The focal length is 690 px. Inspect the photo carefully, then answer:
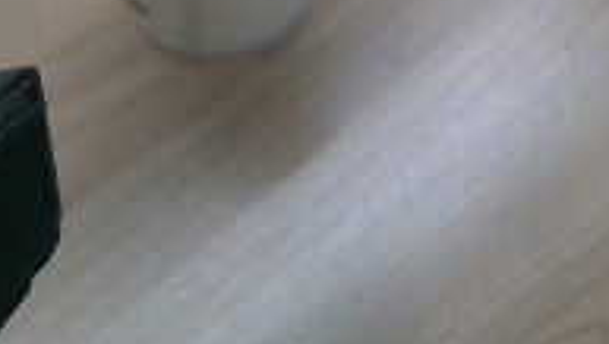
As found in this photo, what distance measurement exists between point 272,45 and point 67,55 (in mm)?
55

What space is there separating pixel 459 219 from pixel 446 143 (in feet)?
0.065

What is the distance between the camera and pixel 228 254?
15.7cm

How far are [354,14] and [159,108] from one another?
0.058 m

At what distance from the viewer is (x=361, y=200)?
0.159 metres

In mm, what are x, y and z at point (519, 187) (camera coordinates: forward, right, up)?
(157, 50, -4)

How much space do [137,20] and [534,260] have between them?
11.4cm

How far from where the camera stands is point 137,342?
0.492 feet

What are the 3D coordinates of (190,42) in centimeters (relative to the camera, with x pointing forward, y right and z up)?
(17.5, -2.9, 3.3)

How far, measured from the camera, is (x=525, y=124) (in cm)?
16.4

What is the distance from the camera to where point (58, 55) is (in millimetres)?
185

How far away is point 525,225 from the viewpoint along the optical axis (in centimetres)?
15.3

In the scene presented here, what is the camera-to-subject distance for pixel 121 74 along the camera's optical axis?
0.594 feet

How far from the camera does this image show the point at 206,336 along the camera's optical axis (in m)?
0.149

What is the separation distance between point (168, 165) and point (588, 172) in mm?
100

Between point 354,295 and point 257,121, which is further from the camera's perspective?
point 257,121

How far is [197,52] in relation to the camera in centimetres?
17.9

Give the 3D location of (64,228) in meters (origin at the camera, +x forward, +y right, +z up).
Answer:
(0.162, -0.054, -0.013)

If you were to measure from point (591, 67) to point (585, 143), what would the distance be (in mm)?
23

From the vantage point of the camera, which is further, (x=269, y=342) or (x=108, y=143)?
(x=108, y=143)
